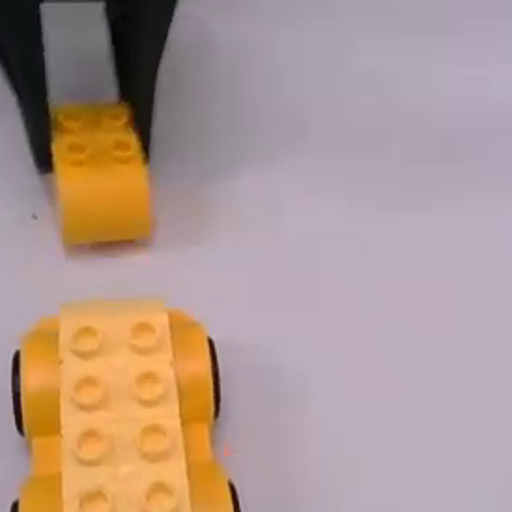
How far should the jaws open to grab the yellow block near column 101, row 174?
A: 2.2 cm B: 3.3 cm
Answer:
B
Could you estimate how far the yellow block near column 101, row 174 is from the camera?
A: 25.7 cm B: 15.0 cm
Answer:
A
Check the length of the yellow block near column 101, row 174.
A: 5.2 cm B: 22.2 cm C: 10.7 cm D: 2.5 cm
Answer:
A
